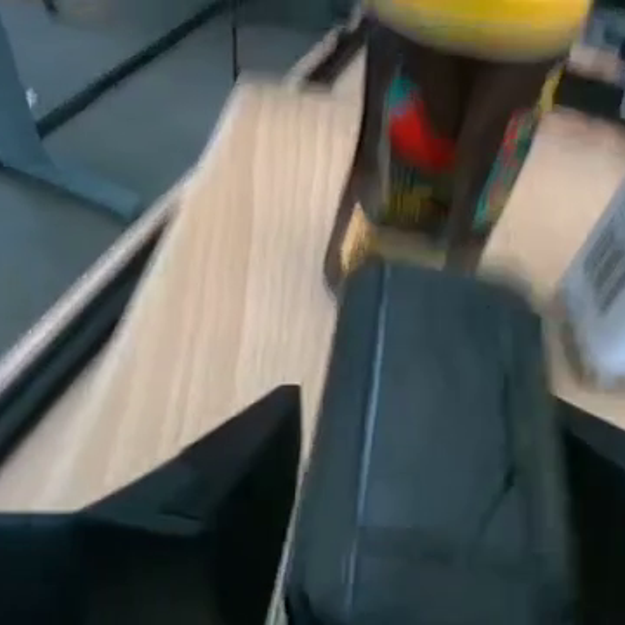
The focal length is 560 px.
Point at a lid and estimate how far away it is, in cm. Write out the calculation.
Pixel: (497, 28)
Edges: (394, 29), (580, 29)
Size in the image = 580 - 394 = 186 px
Real size ≈ 4.1 cm
Depth = focal length × real size / size in the image = 560 × 4.1 / 186 = 12.3 cm
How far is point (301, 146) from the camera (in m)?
0.253
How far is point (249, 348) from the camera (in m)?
0.183
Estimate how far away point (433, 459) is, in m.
0.067
